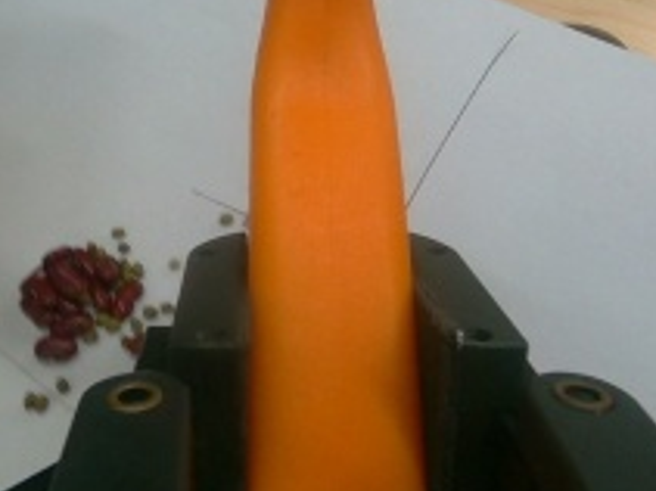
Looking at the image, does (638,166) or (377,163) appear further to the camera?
(638,166)

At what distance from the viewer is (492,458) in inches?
3.15

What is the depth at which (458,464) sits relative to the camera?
8.0cm

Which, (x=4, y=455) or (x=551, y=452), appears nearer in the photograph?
(x=551, y=452)

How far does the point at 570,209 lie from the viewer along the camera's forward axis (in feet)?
0.93

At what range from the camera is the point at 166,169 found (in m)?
0.28

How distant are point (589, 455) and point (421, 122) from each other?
0.26 metres

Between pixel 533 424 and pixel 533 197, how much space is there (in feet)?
0.74

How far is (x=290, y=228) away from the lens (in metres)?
0.09

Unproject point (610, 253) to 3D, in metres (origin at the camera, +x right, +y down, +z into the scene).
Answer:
(0.108, 0.003, 0.272)

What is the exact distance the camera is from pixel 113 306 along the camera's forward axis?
23.5 centimetres

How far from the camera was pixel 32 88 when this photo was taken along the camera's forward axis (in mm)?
303

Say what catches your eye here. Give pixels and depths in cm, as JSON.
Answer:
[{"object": "orange handle", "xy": [324, 265], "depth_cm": 9.2}, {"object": "beans", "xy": [79, 296], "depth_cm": 23.2}]

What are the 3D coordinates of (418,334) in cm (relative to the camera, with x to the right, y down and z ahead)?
(1.1, 1.1, 8.8)

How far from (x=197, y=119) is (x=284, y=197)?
215 mm

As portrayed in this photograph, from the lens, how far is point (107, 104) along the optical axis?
0.988ft

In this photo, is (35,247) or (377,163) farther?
(35,247)

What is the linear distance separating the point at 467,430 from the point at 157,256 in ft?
0.63
